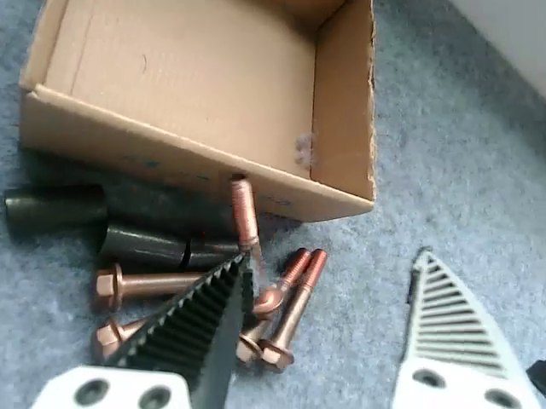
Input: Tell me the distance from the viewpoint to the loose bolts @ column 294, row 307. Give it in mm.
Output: Roughly 208 mm
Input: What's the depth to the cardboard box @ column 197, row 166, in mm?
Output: Roughly 155 mm
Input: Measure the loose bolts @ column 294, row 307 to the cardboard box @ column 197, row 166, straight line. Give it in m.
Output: Roughly 0.098 m
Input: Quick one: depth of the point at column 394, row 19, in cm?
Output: Roughly 33.9 cm
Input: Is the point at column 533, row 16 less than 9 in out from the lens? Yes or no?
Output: No
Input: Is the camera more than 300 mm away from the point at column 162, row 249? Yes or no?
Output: No
